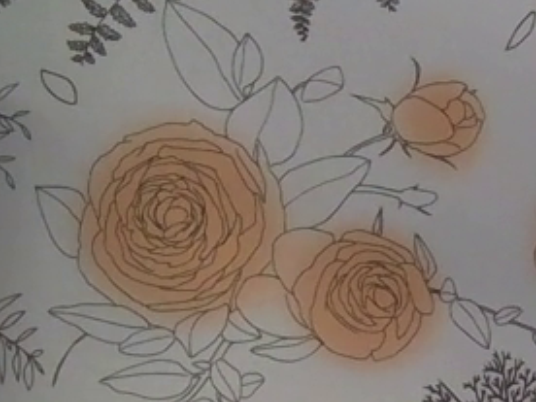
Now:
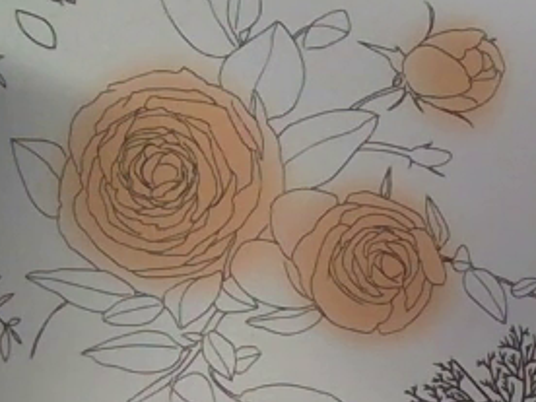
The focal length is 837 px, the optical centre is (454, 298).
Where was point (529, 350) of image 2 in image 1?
[511, 373]
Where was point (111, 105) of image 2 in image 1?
[127, 155]
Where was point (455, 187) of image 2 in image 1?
[441, 224]
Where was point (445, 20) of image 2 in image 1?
[430, 74]
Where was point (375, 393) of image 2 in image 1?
out of view
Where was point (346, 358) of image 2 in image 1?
[343, 382]
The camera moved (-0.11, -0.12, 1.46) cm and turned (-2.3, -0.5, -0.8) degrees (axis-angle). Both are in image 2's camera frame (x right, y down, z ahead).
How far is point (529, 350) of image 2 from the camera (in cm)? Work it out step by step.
In image 1: (511, 373)
Lens distortion: small
Without the rotation = (511, 373) rotated by (2.3, 0.5, 0.8) degrees = (517, 340)
Disparity in x = 517 - 529 = -12 px
Pixels from centre = 517 - 454 = 63 px
Depth = (focal length * move right - pixels from centre * move ahead) / disparity = (837 * (-0.11) - 63 * 1.46) / (-12) = (-92.07 - 91.98) / (-12) = -184.05 / (-12) = 15.3 cm
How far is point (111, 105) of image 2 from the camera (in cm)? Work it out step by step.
In image 1: (127, 155)
Lens distortion: small
Without the rotation = (127, 155) rotated by (2.3, 0.5, 0.8) degrees = (135, 116)
Disparity in x = 135 - 111 = 24 px
Pixels from centre = 135 - 454 = -319 px
Depth = (focal length * move right - pixels from centre * move ahead) / disparity = (837 * (-0.11) - (-319) * 1.46) / 24 = (-92.07 - (-465.74)) / 24 = 373.67 / 24 = 15.6 cm
